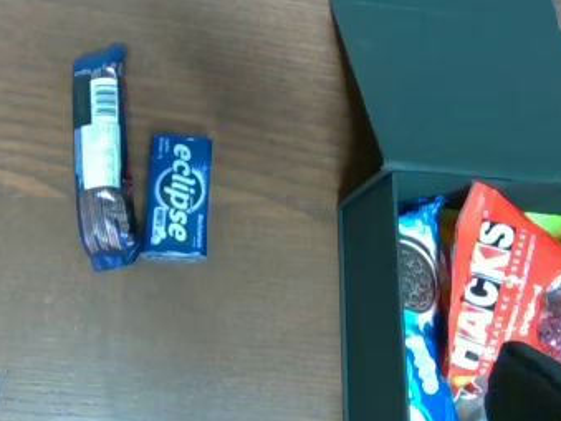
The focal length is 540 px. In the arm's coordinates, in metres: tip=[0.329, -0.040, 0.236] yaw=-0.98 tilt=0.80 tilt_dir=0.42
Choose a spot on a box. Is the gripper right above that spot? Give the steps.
Box: pixel (485, 103)
Where the gripper would land: (164, 362)
Offset right in the image ≈ 0.199 m
Offset up in the image ≈ 0.162 m
Image right, in the arm's axes = (cos(yaw), sin(yaw)) = (cos(-0.98), sin(-0.98)) = (0.557, -0.830)
Image up, in the arm's axes = (-sin(yaw), cos(yaw)) = (0.830, 0.557)
Move = offset right × image right + offset up × image up = 0.199 × (0.557, -0.830) + 0.162 × (0.830, 0.557) = (0.245, -0.075) m
Goal = tip + move = (0.329, -0.040) + (0.245, -0.075) = (0.574, -0.115) m
Distance to move = √(0.245² + (-0.075)²) = 0.256 m
Lined up (within 0.02 m)? 0.256 ≥ 0.02, so no
